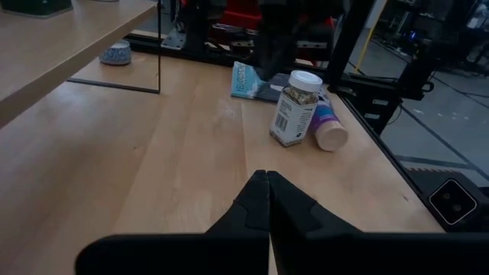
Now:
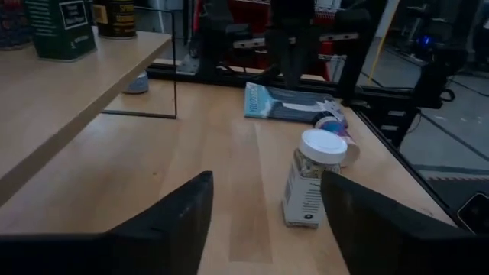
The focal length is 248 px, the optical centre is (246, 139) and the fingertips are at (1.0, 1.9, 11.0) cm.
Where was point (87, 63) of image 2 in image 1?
[61, 21]
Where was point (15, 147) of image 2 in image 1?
out of view
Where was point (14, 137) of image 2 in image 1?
out of view
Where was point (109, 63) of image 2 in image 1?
[87, 24]
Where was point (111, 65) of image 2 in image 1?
[89, 25]
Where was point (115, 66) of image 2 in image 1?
[94, 26]
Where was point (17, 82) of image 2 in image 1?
out of view
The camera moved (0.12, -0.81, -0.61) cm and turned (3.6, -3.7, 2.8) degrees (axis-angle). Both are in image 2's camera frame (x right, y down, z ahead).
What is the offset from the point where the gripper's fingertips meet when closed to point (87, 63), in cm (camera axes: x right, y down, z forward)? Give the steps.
Same point in image 1: (61, 21)
Lens distortion: small, but the shift is too small to rely on once the turn is undone
Estimated depth: about 23.2 cm
Right of the camera: about -15.1 cm
Down from the camera: about -7.2 cm
Offset = (right, down, depth) - fingertips = (-15.1, -7.2, 23.2) - (1.0, 1.9, 11.0) = (-16.1, -9.1, 12.2) cm
Between the fingers? no
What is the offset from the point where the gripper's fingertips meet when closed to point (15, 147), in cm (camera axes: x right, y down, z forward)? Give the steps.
Same point in image 1: out of view, so can't triangulate
Estimated depth: about 11.9 cm
Right of the camera = (x - centre x) * depth / focal length = (15 - 246) * 11.9 / 248 = -11.1 cm
Down from the camera = (y - centre y) * depth / focal length = (147 - 139) * 11.9 / 248 = 0.4 cm
Offset = (right, down, depth) - fingertips = (-11.1, 0.4, 11.9) - (1.0, 1.9, 11.0) = (-12.1, -1.5, 0.9) cm
Between the fingers? no
